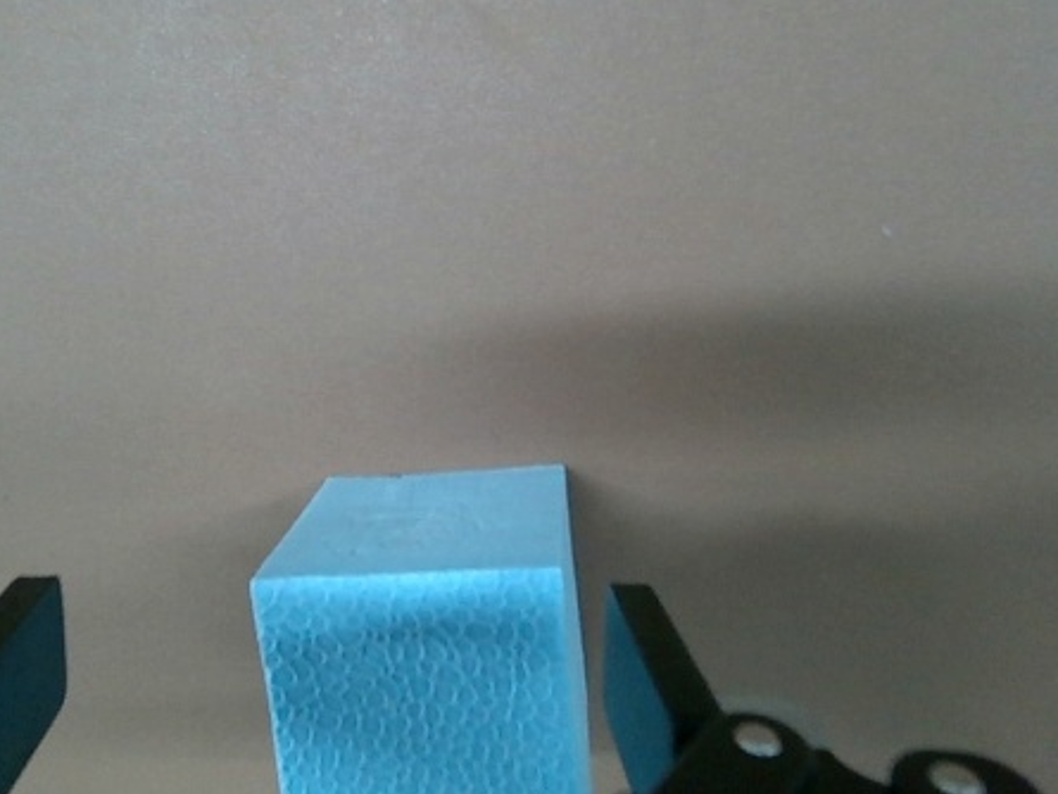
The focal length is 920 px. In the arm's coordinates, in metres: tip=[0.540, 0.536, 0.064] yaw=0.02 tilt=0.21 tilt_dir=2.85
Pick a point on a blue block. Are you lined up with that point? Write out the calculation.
Blue block: pixel (422, 657)
Going straight down, the gripper lands at: (342, 602)
Error right in the picture ~ 0.014 m
Error up in the picture ~ -0.008 m
Picture right, in the arm's axes = (cos(yaw), sin(yaw)) = (cos(0.02), sin(0.02)) = (1.000, 0.020)
Picture up, in the arm's axes = (-sin(yaw), cos(yaw)) = (-0.020, 1.000)
Move = error right * picture right + error up * picture up = 0.014 * (1.000, 0.020) + (-0.008) * (-0.020, 1.000) = (0.014, -0.008) m
New position = tip + move = (0.540, 0.536) + (0.014, -0.008) = (0.554, 0.528) m
Distance to move = sqrt(0.014**2 + (-0.008)**2) = 0.016 m
Lined up (within 0.02 m)? 0.016 < 0.02, so yes
